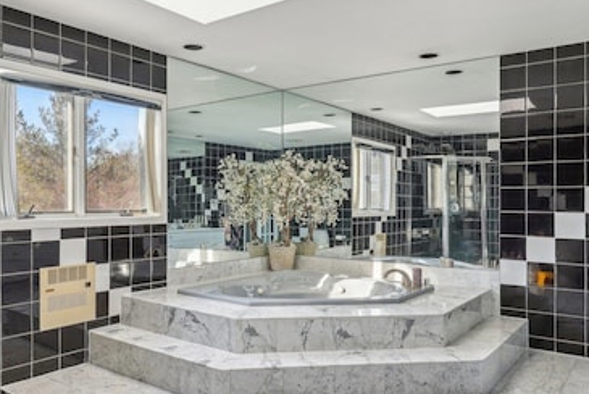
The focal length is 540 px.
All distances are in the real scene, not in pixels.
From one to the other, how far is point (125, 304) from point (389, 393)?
6.28 ft

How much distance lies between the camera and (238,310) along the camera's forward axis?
11.4ft

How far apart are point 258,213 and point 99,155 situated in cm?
185

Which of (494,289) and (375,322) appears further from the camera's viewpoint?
(494,289)

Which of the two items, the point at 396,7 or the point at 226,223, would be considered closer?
the point at 396,7

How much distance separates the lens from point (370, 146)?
5.19 metres

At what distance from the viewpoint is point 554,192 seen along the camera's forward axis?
4.19 meters

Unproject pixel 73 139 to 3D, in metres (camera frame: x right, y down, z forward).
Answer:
(-1.55, -0.40, 3.64)

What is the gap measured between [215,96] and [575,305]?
3.30 meters

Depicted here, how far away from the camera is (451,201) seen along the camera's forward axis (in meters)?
4.65

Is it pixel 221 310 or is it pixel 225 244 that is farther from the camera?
pixel 225 244

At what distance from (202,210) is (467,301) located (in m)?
2.24

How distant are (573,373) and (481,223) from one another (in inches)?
48.6

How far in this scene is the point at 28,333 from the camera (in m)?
3.36

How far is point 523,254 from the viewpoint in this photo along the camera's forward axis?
435 cm

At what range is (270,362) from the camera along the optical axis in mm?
3150

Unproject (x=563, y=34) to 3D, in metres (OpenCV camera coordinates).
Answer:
(1.89, -1.15, 3.83)

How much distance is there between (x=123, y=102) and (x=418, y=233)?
2.73m

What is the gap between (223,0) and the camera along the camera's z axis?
3248mm

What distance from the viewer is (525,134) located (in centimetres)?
429

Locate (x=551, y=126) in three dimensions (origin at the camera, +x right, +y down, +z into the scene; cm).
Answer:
(193, -54, 418)
